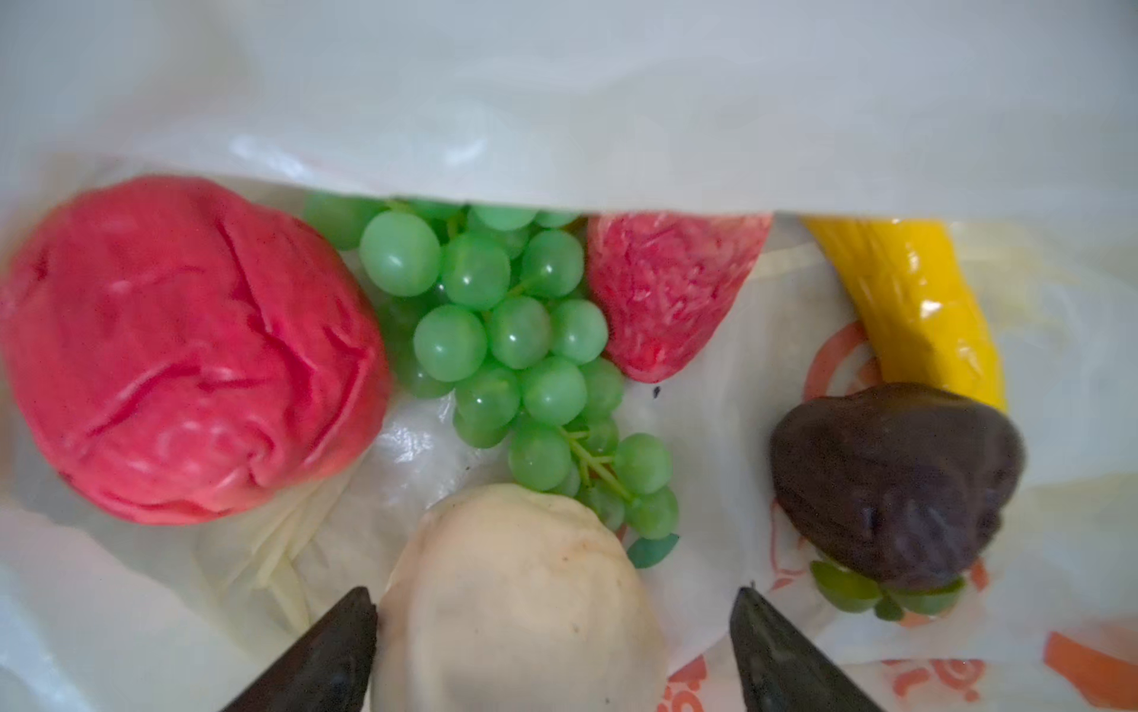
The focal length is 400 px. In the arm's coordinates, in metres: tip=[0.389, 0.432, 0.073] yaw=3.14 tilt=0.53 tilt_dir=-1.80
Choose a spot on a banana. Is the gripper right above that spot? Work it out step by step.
Banana: at (923, 301)
Spot straight below the gripper: (544, 612)
Gap right in the picture ≈ 0.133 m
Gap up in the picture ≈ 0.078 m
Picture right, in the arm's axes = (cos(yaw), sin(yaw)) = (cos(3.14), sin(3.14)) = (-1.000, 0.002)
Picture up, in the arm's axes = (-sin(yaw), cos(yaw)) = (-0.002, -1.000)
Move = gap right × picture right + gap up × picture up = 0.133 × (-1.000, 0.002) + 0.078 × (-0.002, -1.000) = (-0.133, -0.078) m
Target = tip + move = (0.389, 0.432) + (-0.133, -0.078) = (0.256, 0.354) m
Distance to move = √((-0.133)² + (-0.078)²) = 0.154 m
Lined up (within 0.02 m)? 0.154 ≥ 0.02, so no
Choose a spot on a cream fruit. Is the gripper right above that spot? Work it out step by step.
Cream fruit: at (523, 616)
Spot straight below the gripper: (544, 612)
Gap right in the picture ≈ -0.006 m
Gap up in the picture ≈ 0.004 m
Picture right, in the arm's axes = (cos(yaw), sin(yaw)) = (cos(3.14), sin(3.14)) = (-1.000, 0.002)
Picture up, in the arm's axes = (-sin(yaw), cos(yaw)) = (-0.002, -1.000)
Move = gap right × picture right + gap up × picture up = -0.006 × (-1.000, 0.002) + 0.004 × (-0.002, -1.000) = (0.006, -0.004) m
Target = tip + move = (0.389, 0.432) + (0.006, -0.004) = (0.395, 0.428) m
Distance to move = √(0.006² + (-0.004)²) = 0.007 m
Lined up (within 0.02 m)? 0.007 < 0.02, so yes
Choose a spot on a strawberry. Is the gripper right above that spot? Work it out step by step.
Strawberry: at (665, 289)
Spot straight below the gripper: (544, 612)
Gap right in the picture ≈ 0.037 m
Gap up in the picture ≈ 0.076 m
Picture right, in the arm's axes = (cos(yaw), sin(yaw)) = (cos(3.14), sin(3.14)) = (-1.000, 0.002)
Picture up, in the arm's axes = (-sin(yaw), cos(yaw)) = (-0.002, -1.000)
Move = gap right × picture right + gap up × picture up = 0.037 × (-1.000, 0.002) + 0.076 × (-0.002, -1.000) = (-0.037, -0.076) m
Target = tip + move = (0.389, 0.432) + (-0.037, -0.076) = (0.352, 0.356) m
Distance to move = √((-0.037)² + (-0.076)²) = 0.085 m
Lined up (within 0.02 m)? 0.085 ≥ 0.02, so no
